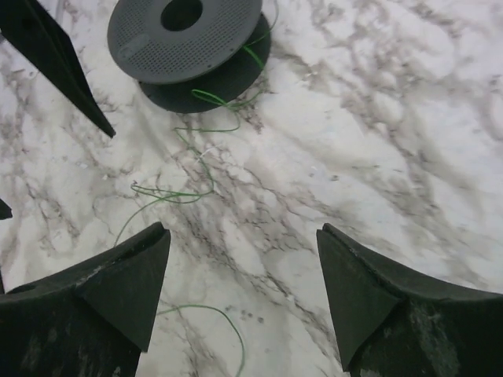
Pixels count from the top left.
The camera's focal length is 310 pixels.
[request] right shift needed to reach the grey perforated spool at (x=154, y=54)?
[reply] no
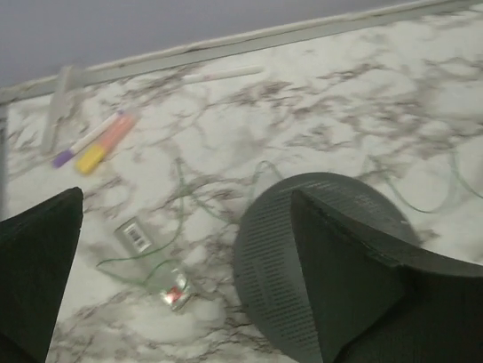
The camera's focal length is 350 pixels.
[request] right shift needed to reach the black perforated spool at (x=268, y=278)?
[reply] yes
